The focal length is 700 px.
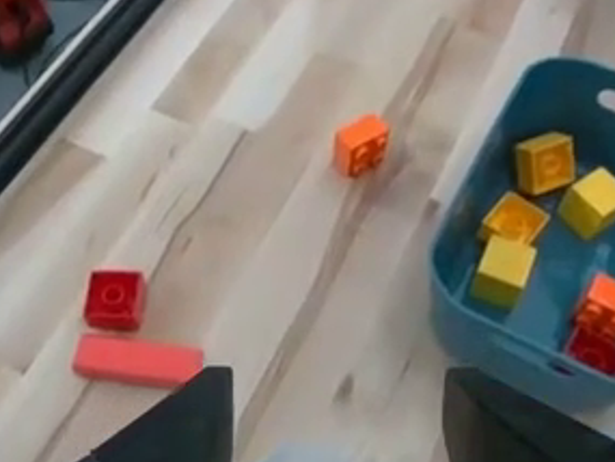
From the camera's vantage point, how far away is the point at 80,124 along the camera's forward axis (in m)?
0.53

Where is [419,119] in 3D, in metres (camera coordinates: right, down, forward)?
(0.083, -0.083, 0.535)

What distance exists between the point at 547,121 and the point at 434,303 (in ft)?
0.57

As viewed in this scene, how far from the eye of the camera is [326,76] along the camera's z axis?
55.7 centimetres

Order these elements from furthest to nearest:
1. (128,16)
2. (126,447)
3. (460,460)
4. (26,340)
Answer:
1. (128,16)
2. (26,340)
3. (460,460)
4. (126,447)

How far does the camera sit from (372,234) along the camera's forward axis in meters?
0.48

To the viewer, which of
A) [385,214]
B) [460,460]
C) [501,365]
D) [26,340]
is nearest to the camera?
[460,460]

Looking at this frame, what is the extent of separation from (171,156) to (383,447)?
255 millimetres

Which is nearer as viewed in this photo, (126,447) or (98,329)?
(126,447)

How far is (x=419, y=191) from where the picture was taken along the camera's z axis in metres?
0.50

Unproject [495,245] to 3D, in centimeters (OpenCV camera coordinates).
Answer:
(11.5, 0.9, 43.8)

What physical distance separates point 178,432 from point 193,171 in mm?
436

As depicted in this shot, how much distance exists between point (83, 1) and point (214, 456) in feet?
6.49

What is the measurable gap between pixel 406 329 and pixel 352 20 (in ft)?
0.92

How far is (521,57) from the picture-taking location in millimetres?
574

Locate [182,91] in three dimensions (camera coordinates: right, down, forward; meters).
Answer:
(-0.098, -0.107, 0.545)

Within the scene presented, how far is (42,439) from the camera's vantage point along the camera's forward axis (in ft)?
1.30

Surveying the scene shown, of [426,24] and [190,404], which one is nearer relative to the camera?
[190,404]

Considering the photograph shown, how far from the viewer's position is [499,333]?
364mm

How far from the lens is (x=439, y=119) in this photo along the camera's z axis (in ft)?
1.76

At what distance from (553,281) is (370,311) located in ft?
0.40

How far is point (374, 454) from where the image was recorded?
0.40 metres

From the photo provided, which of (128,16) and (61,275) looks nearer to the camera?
(61,275)
